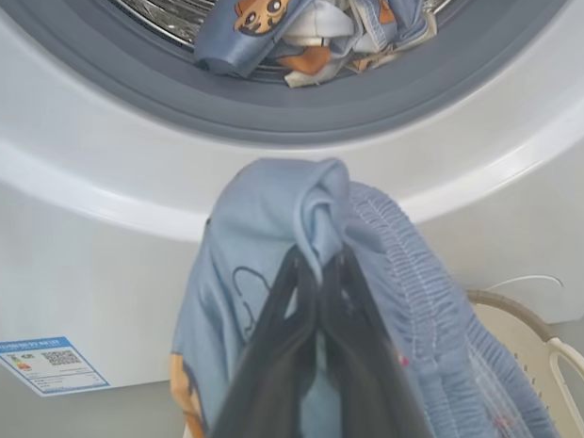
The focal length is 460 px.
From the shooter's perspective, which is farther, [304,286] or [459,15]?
[459,15]

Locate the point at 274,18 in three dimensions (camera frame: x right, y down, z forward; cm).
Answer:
(-1.1, -11.9, 27.3)

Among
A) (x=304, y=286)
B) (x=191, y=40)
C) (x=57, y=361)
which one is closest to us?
(x=304, y=286)

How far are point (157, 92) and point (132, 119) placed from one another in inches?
0.97

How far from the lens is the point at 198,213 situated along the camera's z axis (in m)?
0.339

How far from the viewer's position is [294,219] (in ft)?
0.318

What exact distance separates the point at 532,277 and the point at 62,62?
0.410 meters

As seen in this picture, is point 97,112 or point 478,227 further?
point 478,227

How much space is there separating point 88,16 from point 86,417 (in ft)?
1.408

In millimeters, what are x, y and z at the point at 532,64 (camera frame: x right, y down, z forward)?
(152, -98, 277)

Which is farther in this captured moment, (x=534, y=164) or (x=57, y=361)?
(x=57, y=361)

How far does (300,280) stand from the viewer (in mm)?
91

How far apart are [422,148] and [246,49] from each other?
13.5cm

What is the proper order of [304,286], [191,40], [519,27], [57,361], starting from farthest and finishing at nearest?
[57,361] → [191,40] → [519,27] → [304,286]

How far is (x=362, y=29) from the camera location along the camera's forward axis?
294mm

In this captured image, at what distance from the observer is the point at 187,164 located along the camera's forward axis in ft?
1.025

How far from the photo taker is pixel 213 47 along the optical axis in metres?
0.293

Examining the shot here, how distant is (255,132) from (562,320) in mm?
418

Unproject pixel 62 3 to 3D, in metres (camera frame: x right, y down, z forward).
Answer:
(-0.114, -0.108, 0.235)

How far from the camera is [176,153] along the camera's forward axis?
305 millimetres

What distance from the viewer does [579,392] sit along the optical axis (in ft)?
1.189

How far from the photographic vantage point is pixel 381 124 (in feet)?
0.984
